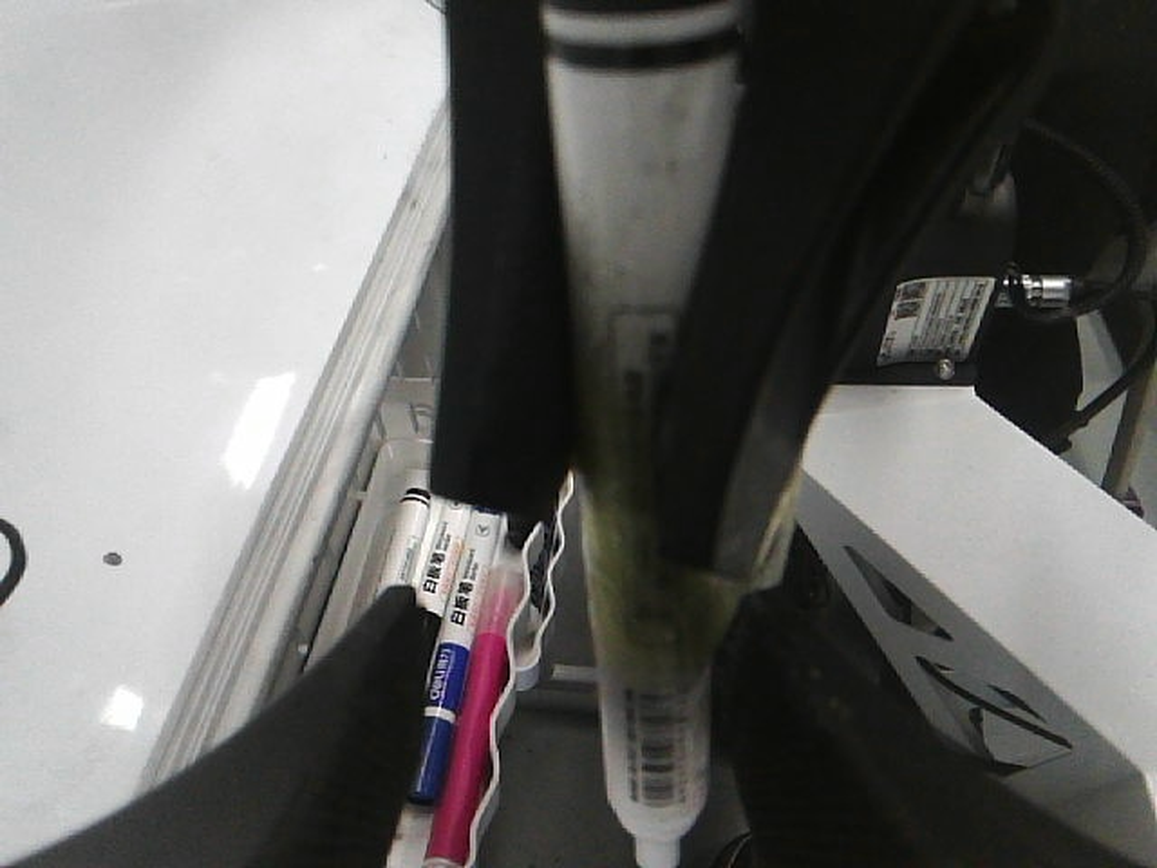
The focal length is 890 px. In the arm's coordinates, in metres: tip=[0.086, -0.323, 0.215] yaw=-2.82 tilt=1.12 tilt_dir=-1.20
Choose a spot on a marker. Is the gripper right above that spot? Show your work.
Marker: at (452, 659)
Going straight down, the gripper lands at: (576, 651)
Offset right in the image: about -0.071 m
Offset up in the image: about 0.127 m
Image right, in the arm's axes = (cos(yaw), sin(yaw)) = (cos(-2.82), sin(-2.82)) = (-0.949, -0.316)
Image up, in the arm's axes = (-sin(yaw), cos(yaw)) = (0.316, -0.949)
Move = offset right * image right + offset up * image up = -0.071 * (-0.949, -0.316) + 0.127 * (0.316, -0.949) = (0.108, -0.098) m
New position = tip + move = (0.086, -0.323) + (0.108, -0.098) = (0.194, -0.421) m
Distance to move = sqrt(0.108^2 + (-0.098)^2) = 0.146 m
Lined up (within 0.02 m)? 0.146 >= 0.02, so no
